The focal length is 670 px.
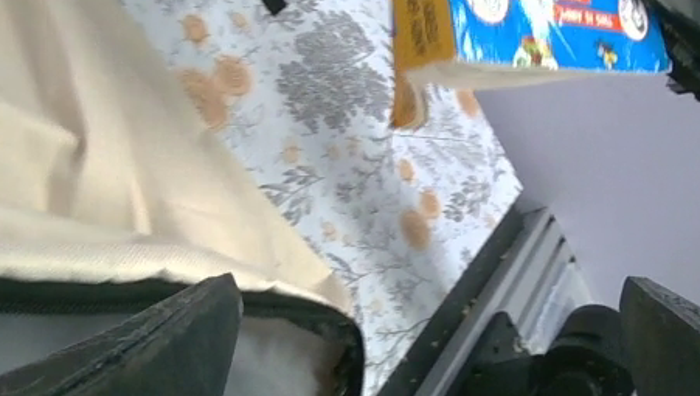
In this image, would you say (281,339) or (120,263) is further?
(281,339)

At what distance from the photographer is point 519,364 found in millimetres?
515

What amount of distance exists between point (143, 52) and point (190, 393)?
296 mm

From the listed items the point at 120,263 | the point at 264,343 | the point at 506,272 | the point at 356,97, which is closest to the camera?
the point at 120,263

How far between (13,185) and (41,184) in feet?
0.03

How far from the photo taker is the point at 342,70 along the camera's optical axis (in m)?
0.58

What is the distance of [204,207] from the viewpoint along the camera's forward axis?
1.076ft

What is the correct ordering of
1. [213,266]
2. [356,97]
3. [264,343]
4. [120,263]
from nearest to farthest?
[120,263] → [213,266] → [264,343] → [356,97]

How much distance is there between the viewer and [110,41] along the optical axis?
1.178 feet

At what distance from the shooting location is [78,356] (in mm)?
100

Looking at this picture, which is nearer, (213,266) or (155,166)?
(213,266)

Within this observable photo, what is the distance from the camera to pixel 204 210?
32.6cm

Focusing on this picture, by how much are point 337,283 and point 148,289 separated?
255 millimetres

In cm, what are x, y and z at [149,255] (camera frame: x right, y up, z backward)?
(-6.0, -1.8, -21.2)

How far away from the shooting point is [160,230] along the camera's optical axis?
303 mm

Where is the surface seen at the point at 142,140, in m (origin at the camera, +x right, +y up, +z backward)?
(-0.091, 0.026, -0.312)

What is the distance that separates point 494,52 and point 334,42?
360mm

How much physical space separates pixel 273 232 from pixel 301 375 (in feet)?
0.44

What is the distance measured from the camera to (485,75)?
248mm

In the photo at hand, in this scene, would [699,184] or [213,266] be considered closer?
[213,266]

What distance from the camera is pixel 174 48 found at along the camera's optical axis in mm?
447

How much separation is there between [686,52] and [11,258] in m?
0.29

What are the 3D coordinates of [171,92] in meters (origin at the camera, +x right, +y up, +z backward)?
(-0.099, 0.059, -0.392)
